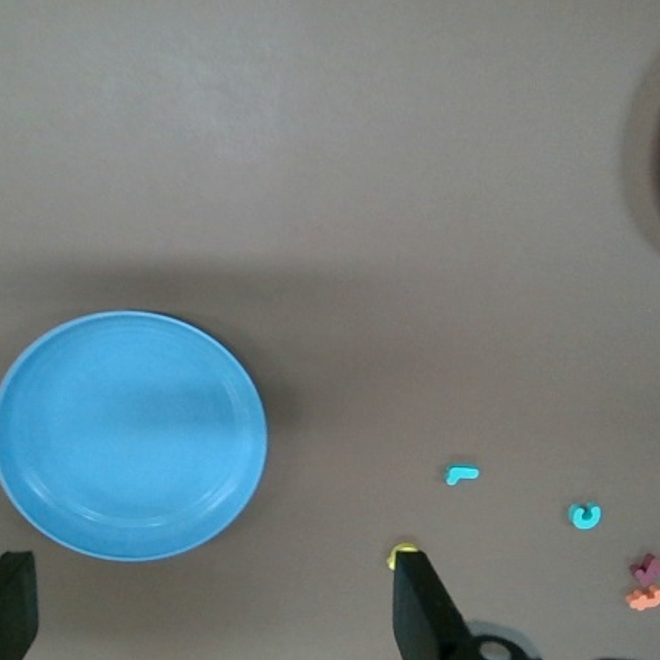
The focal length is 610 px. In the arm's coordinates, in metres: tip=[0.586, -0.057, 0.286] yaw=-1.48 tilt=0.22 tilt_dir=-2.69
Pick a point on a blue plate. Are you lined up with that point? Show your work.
Blue plate: pixel (127, 430)
Where the gripper would land: (208, 306)
Error right in the picture ≈ -0.066 m
Error up in the picture ≈ -0.093 m
Picture right, in the arm's axes = (cos(yaw), sin(yaw)) = (cos(-1.48), sin(-1.48)) = (0.091, -0.996)
Picture up, in the arm's axes = (-sin(yaw), cos(yaw)) = (0.996, 0.091)
Move = error right * picture right + error up * picture up = -0.066 * (0.091, -0.996) + (-0.093) * (0.996, 0.091) = (-0.099, 0.057) m
Target = tip + move = (0.586, -0.057) + (-0.099, 0.057) = (0.487, 0.000) m
Length of the move = sqrt((-0.099)^2 + 0.057^2) = 0.114 m
Lined up (within 0.02 m)? 0.114 >= 0.02, so no
